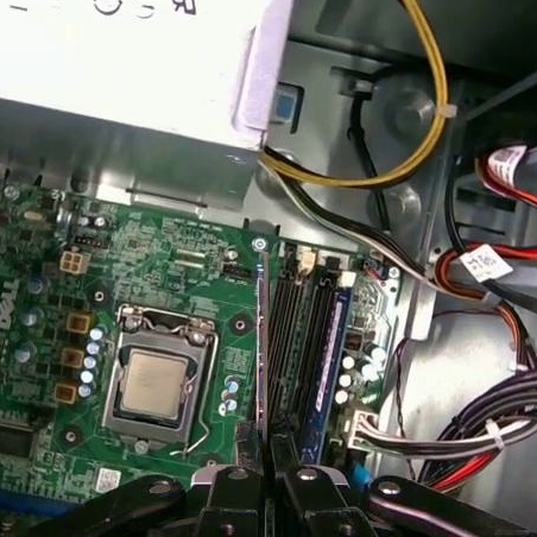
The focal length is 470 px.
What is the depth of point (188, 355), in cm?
24.3
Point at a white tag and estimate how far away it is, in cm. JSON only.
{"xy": [482, 263], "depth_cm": 18.0}
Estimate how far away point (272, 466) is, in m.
0.121
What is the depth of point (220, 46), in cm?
10.6
